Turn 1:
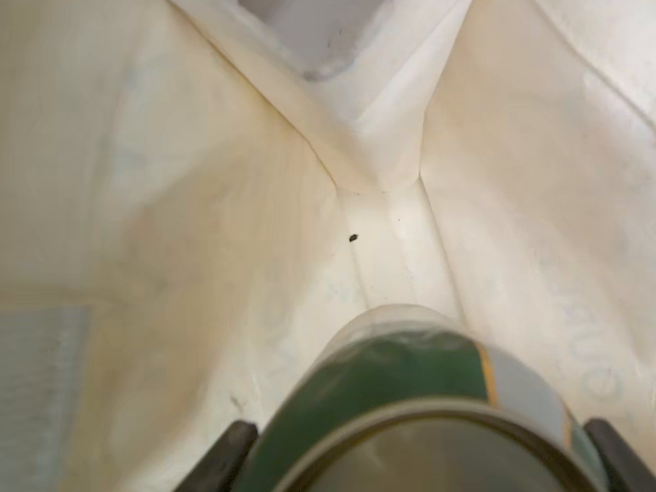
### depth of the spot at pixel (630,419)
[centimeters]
22.1 cm

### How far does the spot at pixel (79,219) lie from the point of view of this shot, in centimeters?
11.9 cm

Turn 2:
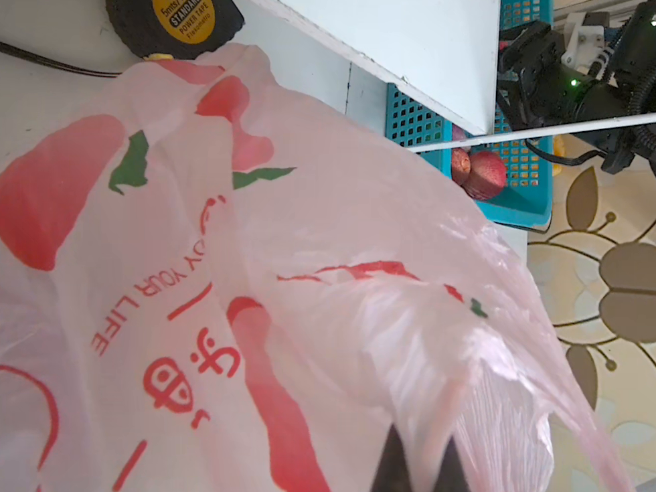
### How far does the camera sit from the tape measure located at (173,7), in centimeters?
29.5 cm

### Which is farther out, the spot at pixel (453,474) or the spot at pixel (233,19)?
the spot at pixel (233,19)

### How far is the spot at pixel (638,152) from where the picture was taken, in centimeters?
33.6 cm

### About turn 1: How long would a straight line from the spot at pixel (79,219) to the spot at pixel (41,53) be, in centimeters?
3.5 cm

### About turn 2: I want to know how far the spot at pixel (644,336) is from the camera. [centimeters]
65.2 cm

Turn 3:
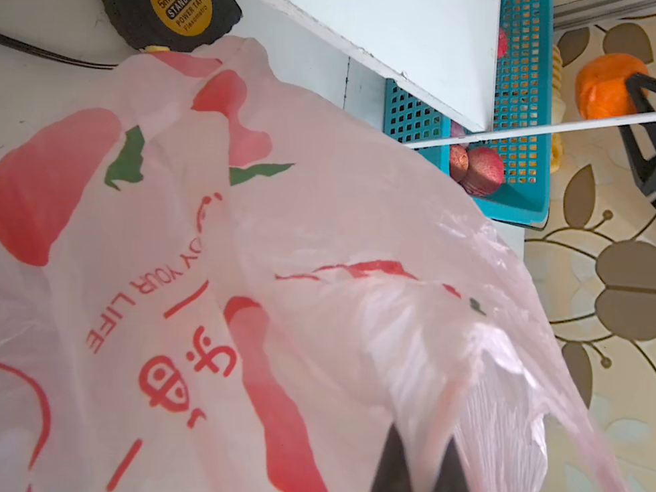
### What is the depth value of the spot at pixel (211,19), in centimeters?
31.2 cm

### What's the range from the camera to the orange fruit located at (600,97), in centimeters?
37.0 cm

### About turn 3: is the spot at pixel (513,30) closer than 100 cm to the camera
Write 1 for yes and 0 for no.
1

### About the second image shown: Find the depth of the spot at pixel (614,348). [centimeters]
68.6 cm

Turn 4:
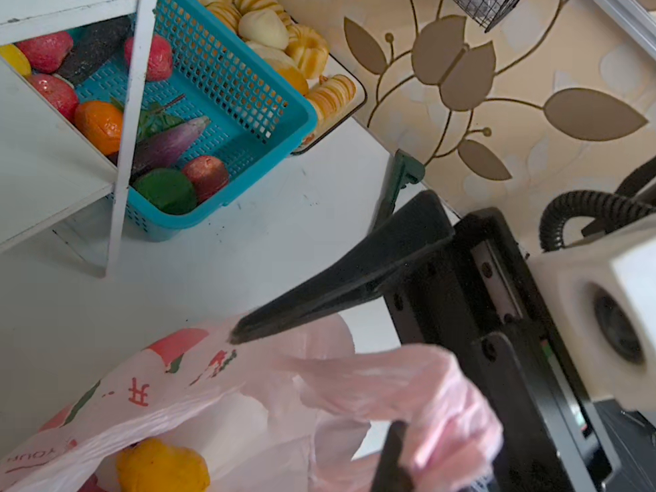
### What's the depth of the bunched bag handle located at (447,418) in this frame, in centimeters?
8.9 cm

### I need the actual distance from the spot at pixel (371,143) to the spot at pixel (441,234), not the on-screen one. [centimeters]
65.5 cm

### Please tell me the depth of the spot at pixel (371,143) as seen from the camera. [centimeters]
78.7 cm

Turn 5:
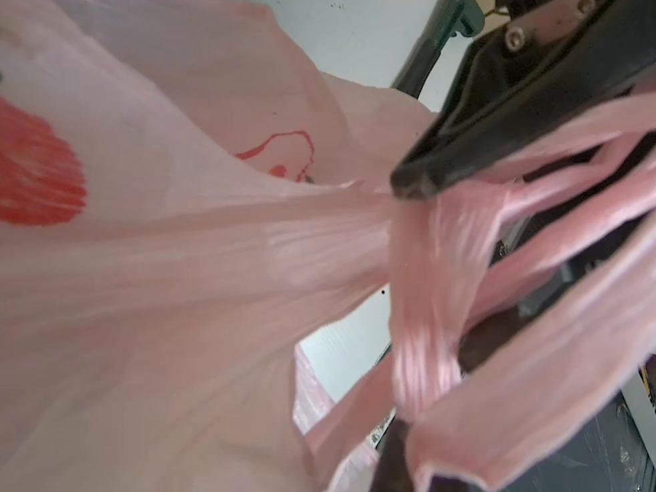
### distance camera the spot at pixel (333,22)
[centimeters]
41.8 cm

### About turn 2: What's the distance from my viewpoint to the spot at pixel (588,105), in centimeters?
37.1 cm

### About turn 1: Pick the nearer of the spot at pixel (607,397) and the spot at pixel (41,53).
the spot at pixel (41,53)

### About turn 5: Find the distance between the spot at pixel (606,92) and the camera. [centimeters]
7.3 cm

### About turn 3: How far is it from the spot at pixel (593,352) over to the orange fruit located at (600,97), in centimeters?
49.4 cm

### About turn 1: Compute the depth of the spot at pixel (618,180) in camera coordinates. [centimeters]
12.5 cm

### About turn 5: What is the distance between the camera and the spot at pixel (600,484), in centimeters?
60.5 cm

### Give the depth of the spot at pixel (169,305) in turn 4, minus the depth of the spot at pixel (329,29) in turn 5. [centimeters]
12.7 cm

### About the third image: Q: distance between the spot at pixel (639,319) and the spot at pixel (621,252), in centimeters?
10.4 cm

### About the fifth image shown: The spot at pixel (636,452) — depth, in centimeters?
68.0 cm

